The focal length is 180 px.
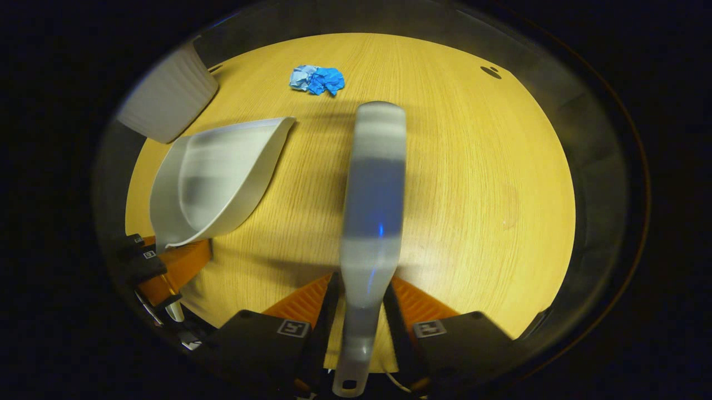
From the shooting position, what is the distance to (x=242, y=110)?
0.165m

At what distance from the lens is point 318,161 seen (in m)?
0.155

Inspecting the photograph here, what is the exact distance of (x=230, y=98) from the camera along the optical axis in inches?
6.61

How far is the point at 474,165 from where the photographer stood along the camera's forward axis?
145 mm

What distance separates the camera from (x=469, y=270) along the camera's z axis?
13.6 centimetres

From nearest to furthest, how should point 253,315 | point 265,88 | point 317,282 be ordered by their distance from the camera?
point 253,315 → point 317,282 → point 265,88

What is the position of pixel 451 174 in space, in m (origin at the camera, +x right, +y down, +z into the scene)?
(0.087, -0.032, 0.146)

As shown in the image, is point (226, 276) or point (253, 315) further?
point (226, 276)

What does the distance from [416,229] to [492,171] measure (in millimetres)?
111

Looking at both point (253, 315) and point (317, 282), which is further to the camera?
point (317, 282)

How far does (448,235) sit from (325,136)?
155 mm

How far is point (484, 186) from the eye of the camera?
14.3 cm

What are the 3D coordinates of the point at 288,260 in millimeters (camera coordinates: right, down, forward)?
(-63, 59, 147)

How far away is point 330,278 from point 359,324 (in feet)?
0.163

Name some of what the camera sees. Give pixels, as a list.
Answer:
- broom (372, 194)

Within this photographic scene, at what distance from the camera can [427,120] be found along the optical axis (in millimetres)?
153

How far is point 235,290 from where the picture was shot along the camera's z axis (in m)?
0.143

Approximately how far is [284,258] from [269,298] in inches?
2.24
